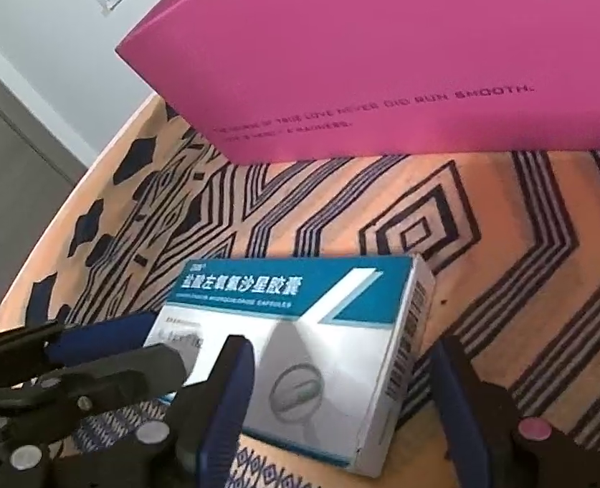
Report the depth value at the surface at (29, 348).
Roughly 17.6 cm.
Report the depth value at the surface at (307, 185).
Roughly 21.4 cm.
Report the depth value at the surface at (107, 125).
Roughly 109.4 cm.
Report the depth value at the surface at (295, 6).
Roughly 13.6 cm.
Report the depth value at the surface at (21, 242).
Roughly 119.4 cm.
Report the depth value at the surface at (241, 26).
Roughly 15.6 cm.
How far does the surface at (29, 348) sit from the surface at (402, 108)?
Roughly 19.5 cm.
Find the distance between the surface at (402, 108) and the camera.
Roughly 16.0 cm.
